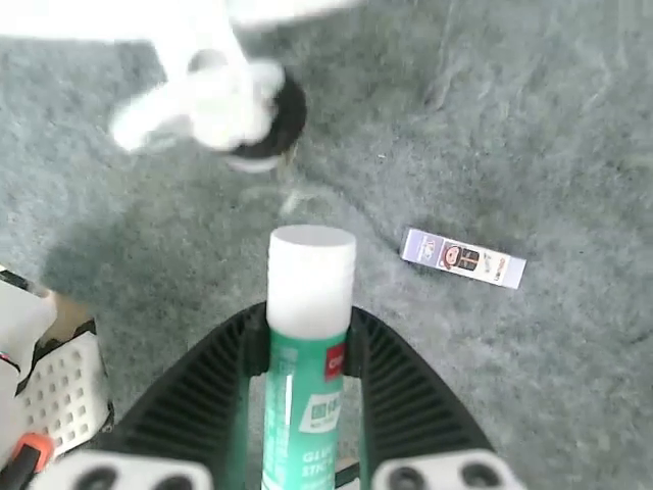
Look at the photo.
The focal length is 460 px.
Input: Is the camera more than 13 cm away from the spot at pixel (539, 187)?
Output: Yes.
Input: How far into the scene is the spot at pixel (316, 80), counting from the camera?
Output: 22.8 cm.
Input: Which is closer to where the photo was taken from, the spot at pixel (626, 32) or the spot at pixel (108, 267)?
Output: The spot at pixel (626, 32).
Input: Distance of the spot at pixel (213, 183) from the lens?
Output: 24.3 cm.
